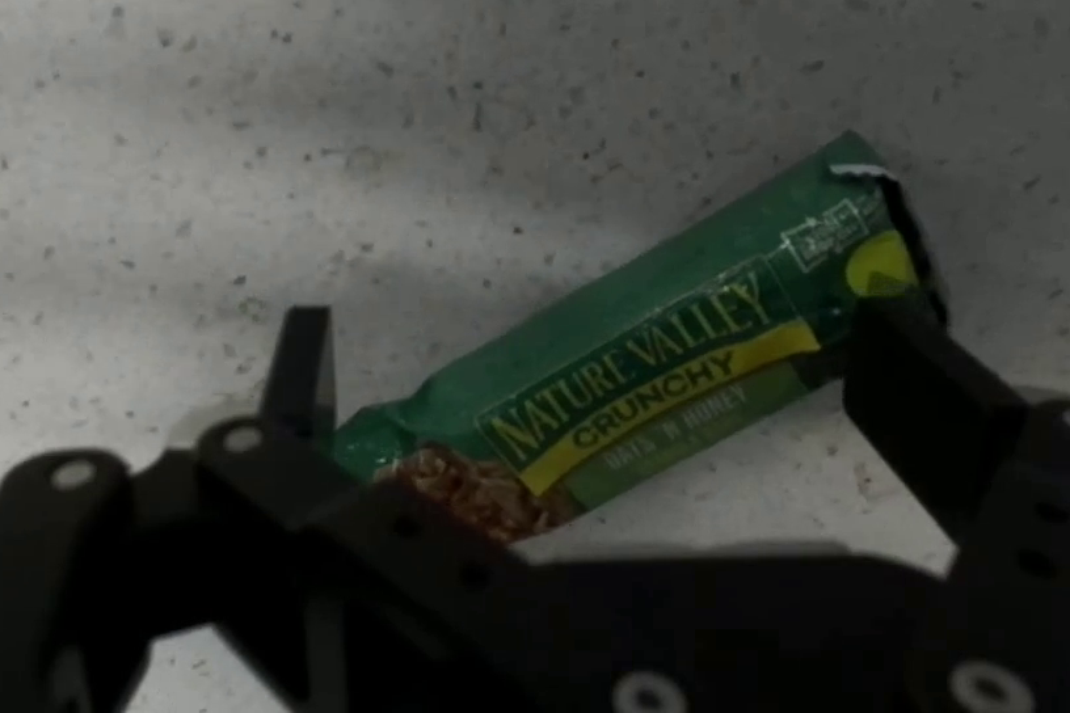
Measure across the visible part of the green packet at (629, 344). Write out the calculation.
Real span: about 4.1 cm
Edges: (594, 282), (692, 454)
Apparent span = sqrt((692 - 594)^2 + (454 - 282)^2) = 198 px
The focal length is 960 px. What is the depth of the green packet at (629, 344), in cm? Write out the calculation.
Distance from the camera = focal length * real span / apparent span = 960 * 4.1 / 198 = 19.9 cm
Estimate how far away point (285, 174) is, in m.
0.192
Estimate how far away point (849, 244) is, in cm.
17.7
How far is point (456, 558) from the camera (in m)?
0.085
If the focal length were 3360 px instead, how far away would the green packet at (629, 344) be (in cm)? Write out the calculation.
Distance from the camera = focal length * real span / apparent span = 3360 * 4.1 / 198 = 69.6 cm
